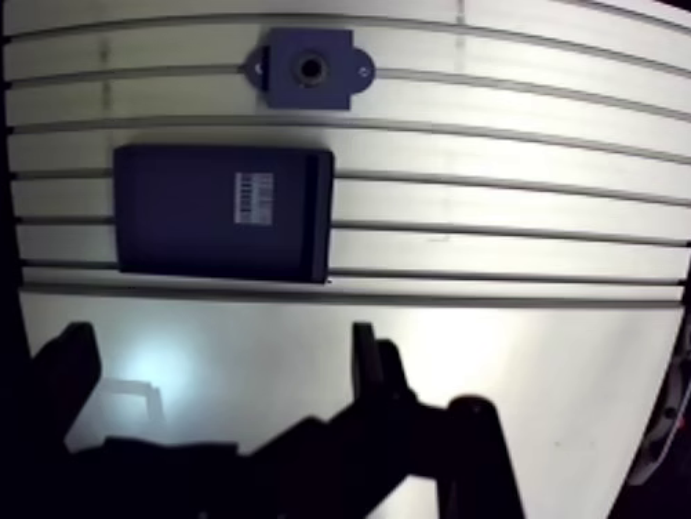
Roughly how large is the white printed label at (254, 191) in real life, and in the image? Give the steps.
True size ≈ 5.0 cm
Opposite edges: (254, 173), (254, 224)
Apparent size = 224 − 173 = 51 px
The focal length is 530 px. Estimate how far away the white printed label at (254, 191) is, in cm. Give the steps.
Depth = focal length × true size / apparent size = 530 × 5.0 / 51 = 52.0 cm
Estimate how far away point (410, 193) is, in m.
0.51
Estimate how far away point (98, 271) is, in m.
0.54
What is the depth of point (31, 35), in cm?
45.4
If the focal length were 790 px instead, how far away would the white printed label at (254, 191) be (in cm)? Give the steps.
Depth = focal length × true size / apparent size = 790 × 5.0 / 51 = 77.5 cm
